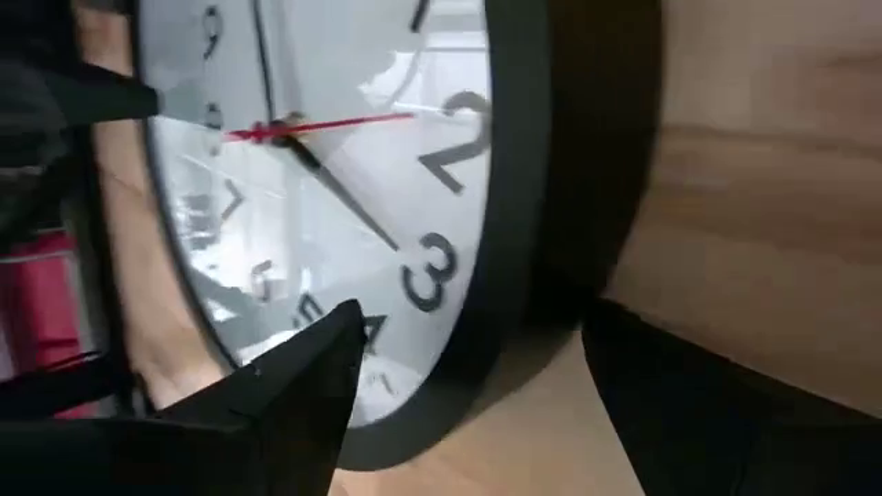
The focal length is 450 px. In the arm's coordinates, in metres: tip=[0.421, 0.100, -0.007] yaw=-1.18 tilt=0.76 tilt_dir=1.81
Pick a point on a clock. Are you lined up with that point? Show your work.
Clock: pixel (347, 135)
Spot straight below the gripper: (481, 322)
Gap right in the image ≈ -0.044 m
Gap up in the image ≈ 0.044 m
Image right, in the arm's axes = (cos(yaw), sin(yaw)) = (cos(-1.18), sin(-1.18)) = (0.381, -0.925)
Image up, in the arm's axes = (-sin(yaw), cos(yaw)) = (0.925, 0.381)
Move = gap right × image right + gap up × image up = -0.044 × (0.381, -0.925) + 0.044 × (0.925, 0.381) = (0.024, 0.057) m
Goal = tip + move = (0.421, 0.100) + (0.024, 0.057) = (0.445, 0.157) m
Distance to move = √(0.024² + 0.057²) = 0.062 m
Lined up (within 0.02 m)? 0.062 ≥ 0.02, so no
